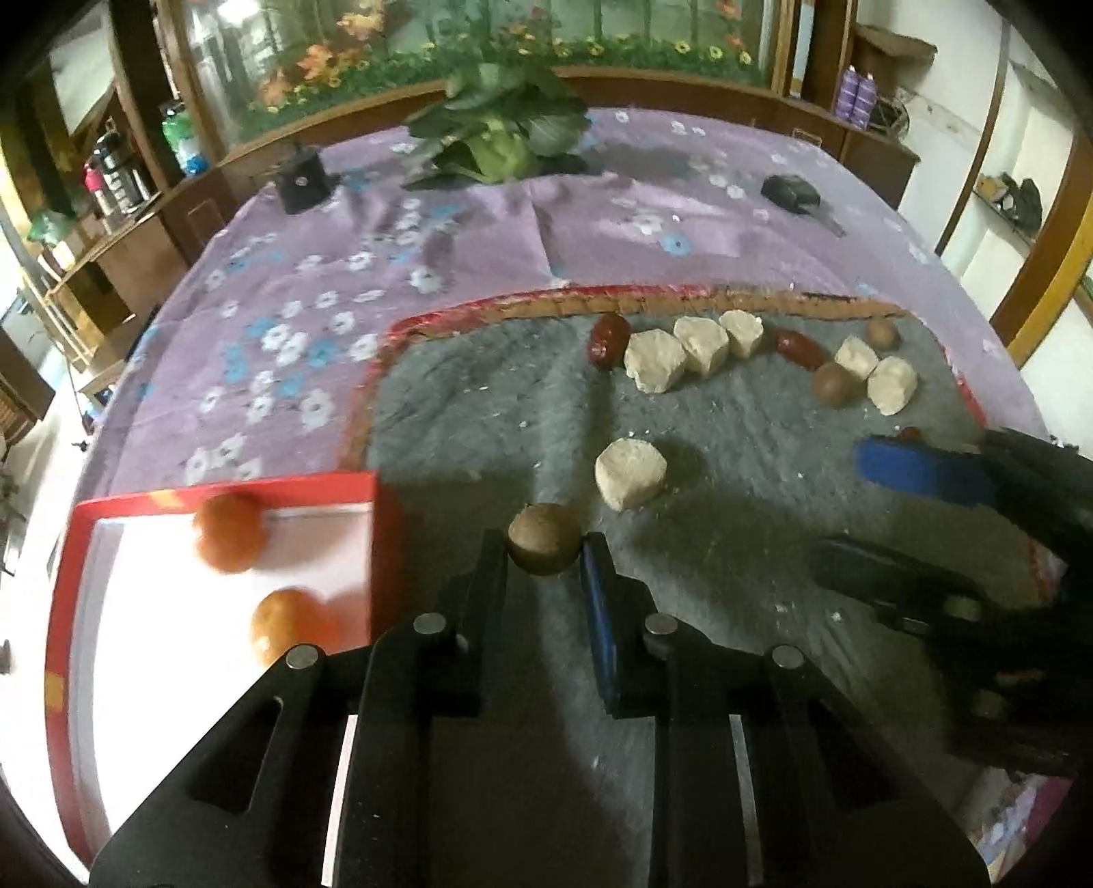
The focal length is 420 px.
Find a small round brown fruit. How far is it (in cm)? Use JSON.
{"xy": [544, 535], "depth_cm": 11.2}
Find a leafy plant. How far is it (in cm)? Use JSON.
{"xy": [503, 121], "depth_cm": 27.4}
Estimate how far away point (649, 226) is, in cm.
26.3
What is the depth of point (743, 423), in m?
0.182
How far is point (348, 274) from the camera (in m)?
0.269
